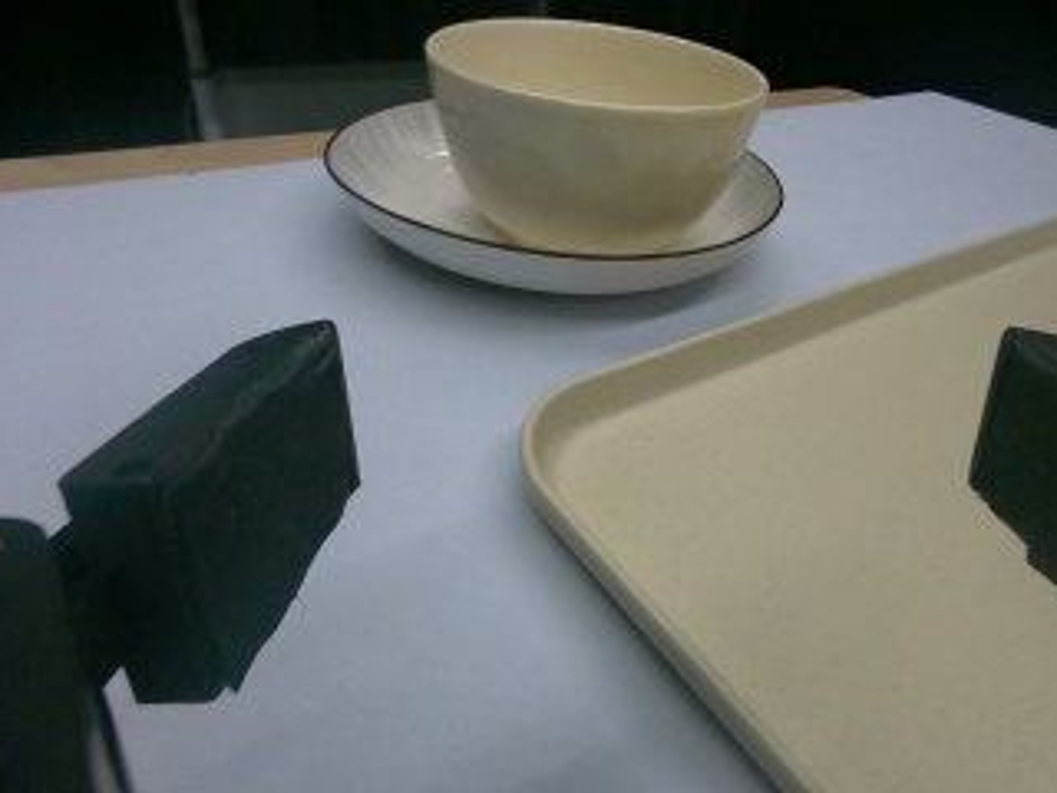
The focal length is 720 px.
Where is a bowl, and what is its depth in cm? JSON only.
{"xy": [596, 113], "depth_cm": 20.9}
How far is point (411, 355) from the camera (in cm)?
22.1
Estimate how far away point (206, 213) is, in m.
0.286
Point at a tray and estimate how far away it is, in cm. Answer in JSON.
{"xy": [748, 464], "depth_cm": 19.4}
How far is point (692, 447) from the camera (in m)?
0.197
